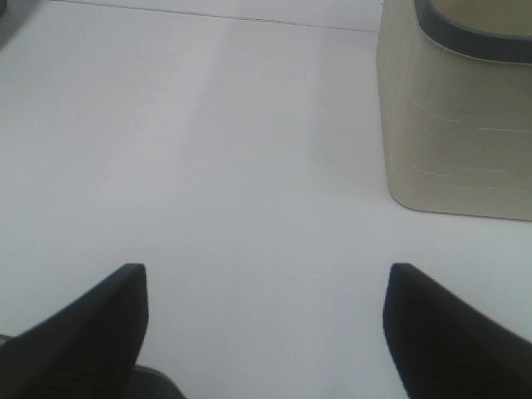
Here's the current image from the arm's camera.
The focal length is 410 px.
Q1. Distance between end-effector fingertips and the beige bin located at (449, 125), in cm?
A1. 27.6

